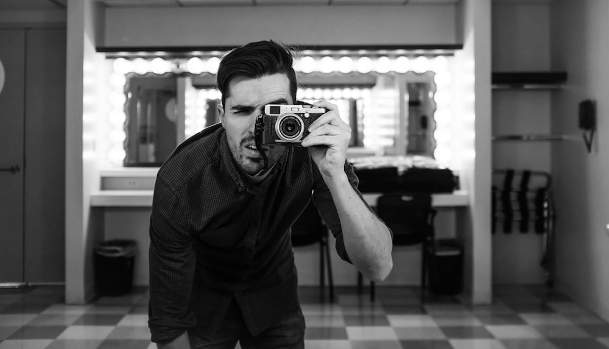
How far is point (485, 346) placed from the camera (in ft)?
10.1

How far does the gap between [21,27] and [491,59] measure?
11.8ft

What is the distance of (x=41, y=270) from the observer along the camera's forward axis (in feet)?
14.8

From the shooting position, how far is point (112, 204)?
13.2 ft

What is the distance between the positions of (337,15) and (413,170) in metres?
1.33

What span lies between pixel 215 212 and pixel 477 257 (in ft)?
9.98

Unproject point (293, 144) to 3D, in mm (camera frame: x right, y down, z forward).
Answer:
(-22, -63, 1226)

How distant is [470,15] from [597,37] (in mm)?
807

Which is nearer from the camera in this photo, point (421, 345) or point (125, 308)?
point (421, 345)

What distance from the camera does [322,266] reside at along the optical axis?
4273mm

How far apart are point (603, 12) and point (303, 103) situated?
296 cm

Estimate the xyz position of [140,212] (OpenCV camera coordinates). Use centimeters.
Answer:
(-126, 29, 448)

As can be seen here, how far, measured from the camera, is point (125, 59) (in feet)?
14.6

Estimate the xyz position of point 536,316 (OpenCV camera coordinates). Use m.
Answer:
(1.45, 0.89, 3.64)

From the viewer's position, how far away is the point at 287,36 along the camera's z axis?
14.5ft

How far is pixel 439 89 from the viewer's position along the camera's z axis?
4535 millimetres

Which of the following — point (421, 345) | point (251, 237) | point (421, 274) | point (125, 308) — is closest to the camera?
point (251, 237)

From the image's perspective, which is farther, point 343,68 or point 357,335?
point 343,68

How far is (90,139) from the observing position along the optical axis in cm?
409

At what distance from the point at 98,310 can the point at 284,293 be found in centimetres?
264

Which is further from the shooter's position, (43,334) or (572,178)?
(572,178)

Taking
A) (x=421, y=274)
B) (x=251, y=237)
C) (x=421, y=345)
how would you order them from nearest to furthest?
(x=251, y=237), (x=421, y=345), (x=421, y=274)

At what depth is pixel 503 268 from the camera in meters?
4.54
